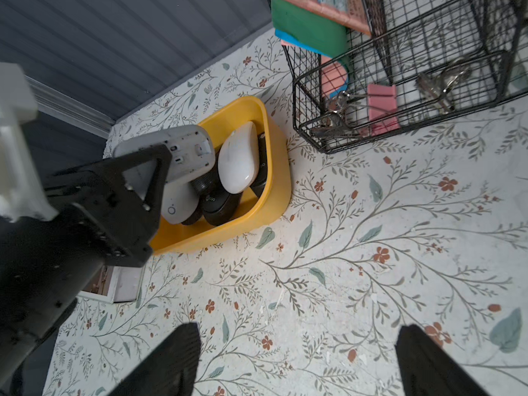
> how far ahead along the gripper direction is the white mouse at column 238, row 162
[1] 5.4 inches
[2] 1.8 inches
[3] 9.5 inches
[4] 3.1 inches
3
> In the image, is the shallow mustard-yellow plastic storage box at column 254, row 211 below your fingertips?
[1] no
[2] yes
1
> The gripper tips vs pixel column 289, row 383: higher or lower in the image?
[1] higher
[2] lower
1
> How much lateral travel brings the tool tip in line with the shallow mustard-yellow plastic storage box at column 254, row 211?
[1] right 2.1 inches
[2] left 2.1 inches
2
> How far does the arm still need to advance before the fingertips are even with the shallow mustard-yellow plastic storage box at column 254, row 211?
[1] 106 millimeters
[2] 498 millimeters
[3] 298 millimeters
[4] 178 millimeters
4
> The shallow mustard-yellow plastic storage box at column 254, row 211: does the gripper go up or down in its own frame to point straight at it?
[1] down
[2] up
1
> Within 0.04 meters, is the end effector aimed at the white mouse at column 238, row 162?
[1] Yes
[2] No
2
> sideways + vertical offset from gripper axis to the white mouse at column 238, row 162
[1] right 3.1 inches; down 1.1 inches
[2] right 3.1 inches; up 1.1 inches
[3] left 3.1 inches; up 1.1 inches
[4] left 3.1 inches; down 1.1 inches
4
